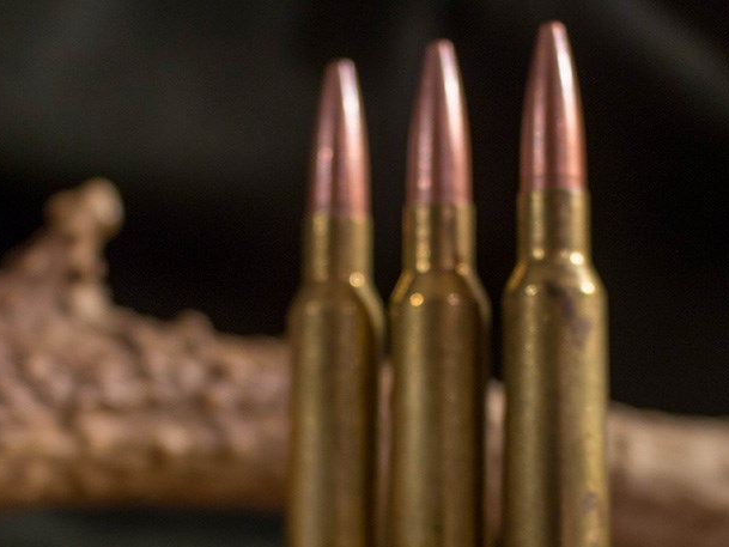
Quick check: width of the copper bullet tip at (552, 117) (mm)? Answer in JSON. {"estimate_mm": 7}
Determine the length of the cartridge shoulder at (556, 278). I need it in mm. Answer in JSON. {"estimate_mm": 11}
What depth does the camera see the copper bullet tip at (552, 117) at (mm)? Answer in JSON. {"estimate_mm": 217}
